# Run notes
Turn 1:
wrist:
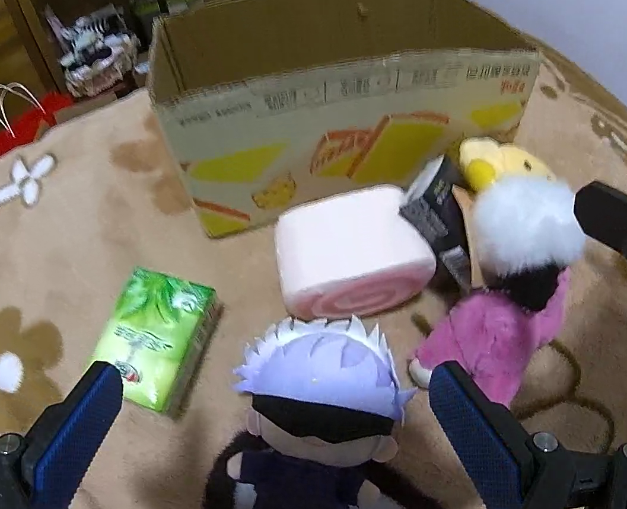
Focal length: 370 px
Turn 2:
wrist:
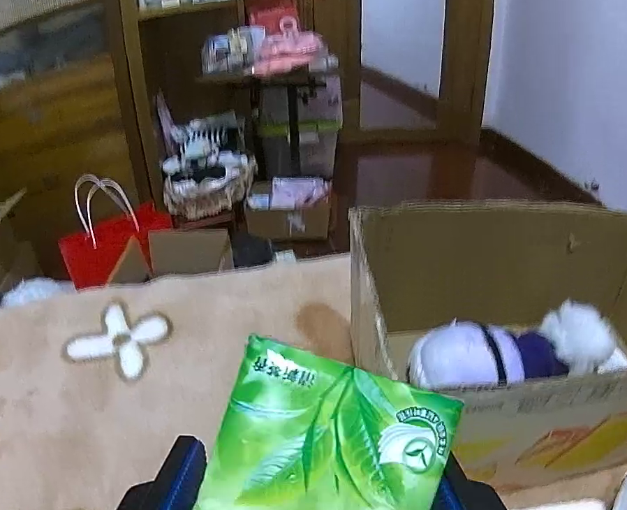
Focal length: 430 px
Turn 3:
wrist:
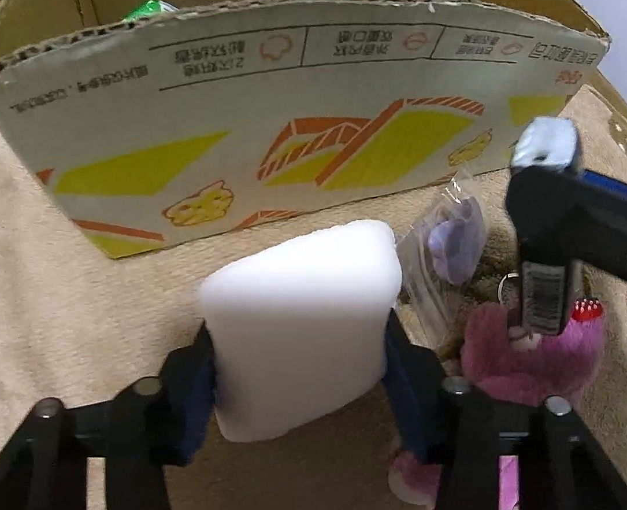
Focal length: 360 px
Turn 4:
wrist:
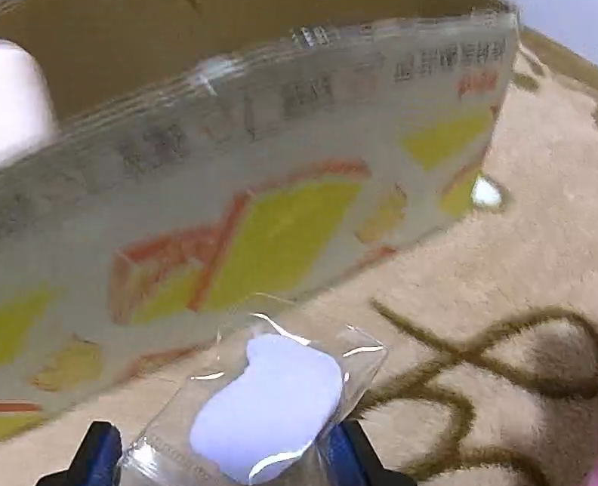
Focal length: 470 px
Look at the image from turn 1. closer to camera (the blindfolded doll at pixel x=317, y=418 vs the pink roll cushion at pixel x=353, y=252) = The blindfolded doll
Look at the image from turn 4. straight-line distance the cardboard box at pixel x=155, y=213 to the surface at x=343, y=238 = 3.1in
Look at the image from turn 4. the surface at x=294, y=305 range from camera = 7.4in
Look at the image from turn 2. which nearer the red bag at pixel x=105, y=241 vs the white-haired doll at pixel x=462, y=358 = The white-haired doll
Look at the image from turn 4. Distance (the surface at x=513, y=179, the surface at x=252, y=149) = 7.1in
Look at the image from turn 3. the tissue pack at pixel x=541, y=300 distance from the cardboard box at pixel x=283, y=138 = 3.8in
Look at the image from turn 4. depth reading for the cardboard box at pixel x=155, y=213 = 4.5in
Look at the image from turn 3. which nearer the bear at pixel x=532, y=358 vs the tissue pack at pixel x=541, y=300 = The tissue pack
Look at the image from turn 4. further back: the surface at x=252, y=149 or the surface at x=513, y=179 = The surface at x=513, y=179
